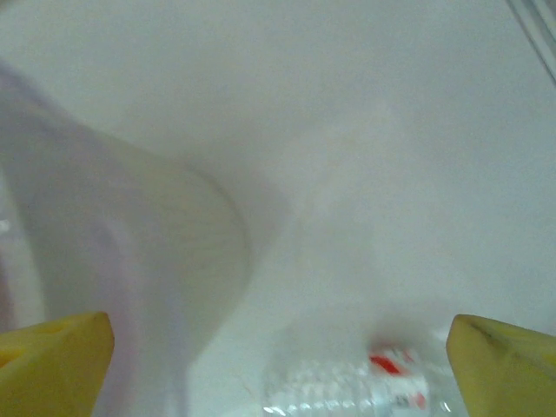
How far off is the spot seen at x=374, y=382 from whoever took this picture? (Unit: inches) 12.6 inches.
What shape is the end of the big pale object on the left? Rounded
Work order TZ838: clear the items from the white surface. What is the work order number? The work order number is TZ838.
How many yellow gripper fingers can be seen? There are two yellow gripper fingers.
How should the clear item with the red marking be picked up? Gently, without squeezing hard
